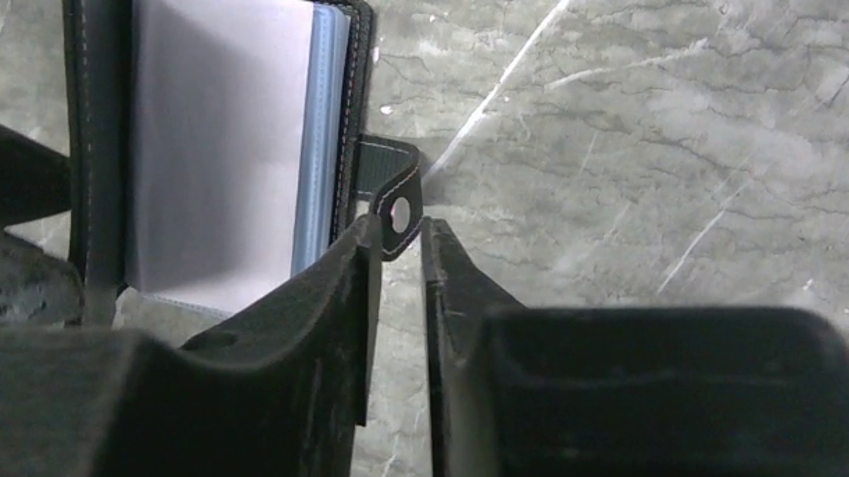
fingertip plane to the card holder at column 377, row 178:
3.7 cm
